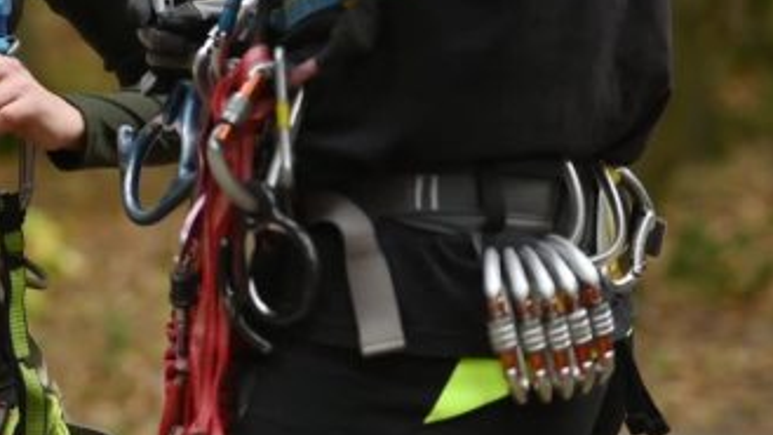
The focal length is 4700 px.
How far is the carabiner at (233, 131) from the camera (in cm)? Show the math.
Edge pixels: (256, 47), (237, 208)
True span: about 19.1 cm
Span in the image = sqrt((256 - 237)^2 + (208 - 47)^2) = 162 px
Distance from the camera = focal length * true span / span in the image = 4700 * 19.1 / 162 = 554.1 cm
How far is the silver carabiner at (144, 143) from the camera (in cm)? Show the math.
Edge pixels: (190, 82), (136, 225)
True span: about 19.4 cm
Span in the image = sqrt((190 - 136)^2 + (225 - 82)^2) = 153 px
Distance from the camera = focal length * true span / span in the image = 4700 * 19.4 / 153 = 595.9 cm
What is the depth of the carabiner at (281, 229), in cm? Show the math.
Edge pixels: (279, 190), (273, 329)
True span: about 16.4 cm
Span in the image = sqrt((279 - 273)^2 + (329 - 190)^2) = 139 px
Distance from the camera = focal length * true span / span in the image = 4700 * 16.4 / 139 = 554.5 cm
